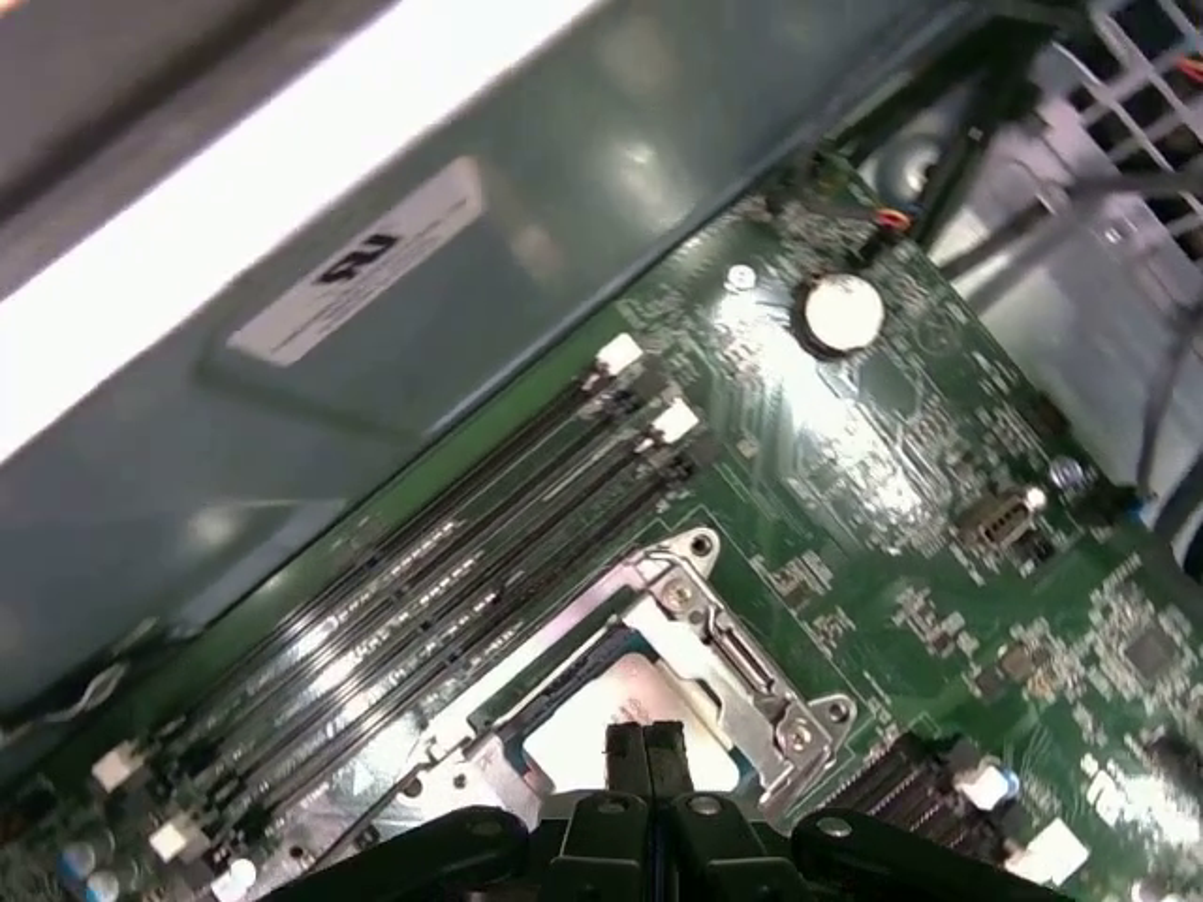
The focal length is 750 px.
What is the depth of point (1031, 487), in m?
0.186
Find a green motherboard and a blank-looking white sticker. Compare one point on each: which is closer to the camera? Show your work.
Green motherboard: at (854, 480), depth ≈ 19.5 cm
Blank-looking white sticker: at (399, 243), depth ≈ 8.1 cm
Depths: 8.1 < 19.5
Closer: blank-looking white sticker
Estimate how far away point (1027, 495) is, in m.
0.185
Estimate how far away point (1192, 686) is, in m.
0.198
